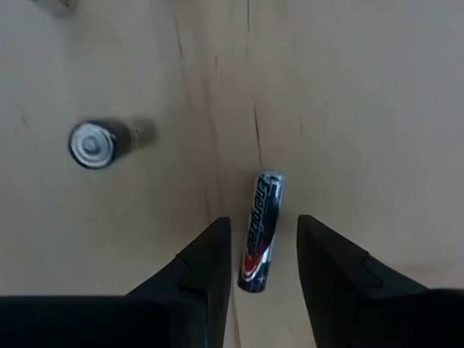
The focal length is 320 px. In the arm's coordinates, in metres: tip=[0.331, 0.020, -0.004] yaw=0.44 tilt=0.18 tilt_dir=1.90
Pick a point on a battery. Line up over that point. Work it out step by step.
Battery: at (269, 184)
Spot straight below the gripper: (257, 229)
Offset right in the picture ≈ 0.003 m
Offset up in the picture ≈ 0.018 m
Picture right, in the arm's axes = (cos(yaw), sin(yaw)) = (cos(0.44), sin(0.44)) = (0.905, 0.426)
Picture up, in the arm's axes = (-sin(yaw), cos(yaw)) = (-0.426, 0.905)
Move = offset right × picture right + offset up × picture up = 0.003 × (0.905, 0.426) + 0.018 × (-0.426, 0.905) = (-0.005, 0.018) m
Target = tip + move = (0.331, 0.020) + (-0.005, 0.018) = (0.326, 0.038) m
Length of the move = √((-0.005)² + 0.018²) = 0.019 m
Lined up before the move (within 0.02 m)? 0.019 < 0.02, so yes
